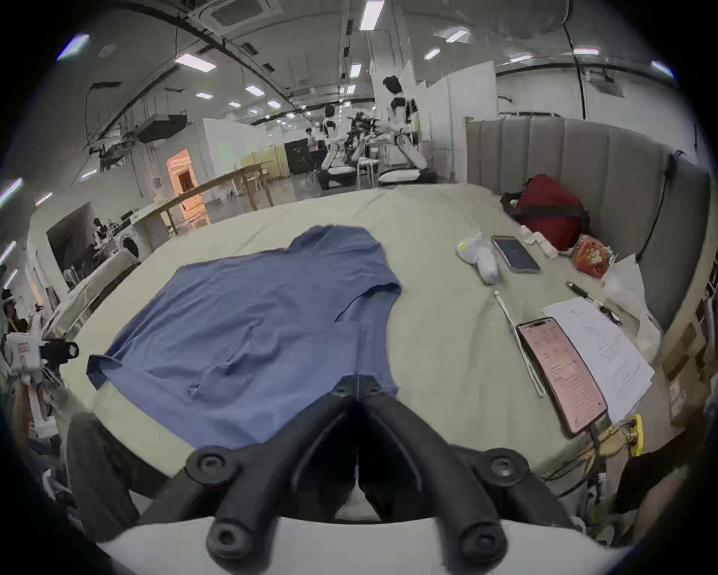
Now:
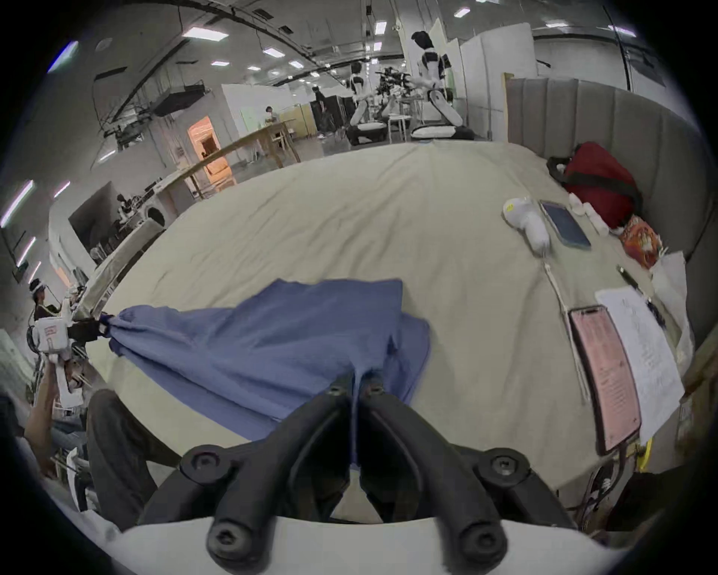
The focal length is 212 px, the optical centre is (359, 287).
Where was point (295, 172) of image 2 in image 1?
[270, 215]
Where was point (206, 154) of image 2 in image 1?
[182, 189]
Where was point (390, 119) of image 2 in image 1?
[359, 163]
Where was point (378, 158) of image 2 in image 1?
[346, 203]
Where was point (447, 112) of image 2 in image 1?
[412, 156]
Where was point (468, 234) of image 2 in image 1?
[425, 271]
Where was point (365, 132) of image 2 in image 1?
[336, 176]
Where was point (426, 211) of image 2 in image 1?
[388, 253]
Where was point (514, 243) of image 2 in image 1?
[467, 275]
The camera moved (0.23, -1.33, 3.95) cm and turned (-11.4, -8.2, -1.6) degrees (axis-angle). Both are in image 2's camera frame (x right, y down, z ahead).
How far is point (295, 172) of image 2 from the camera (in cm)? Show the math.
Same point in image 1: (270, 215)
Lens distortion: too large to triangulate
Estimated depth ≈ 79.4 cm
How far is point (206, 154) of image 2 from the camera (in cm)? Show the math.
Same point in image 1: (182, 189)
Lens distortion: too large to triangulate
Estimated depth ≈ 510.9 cm
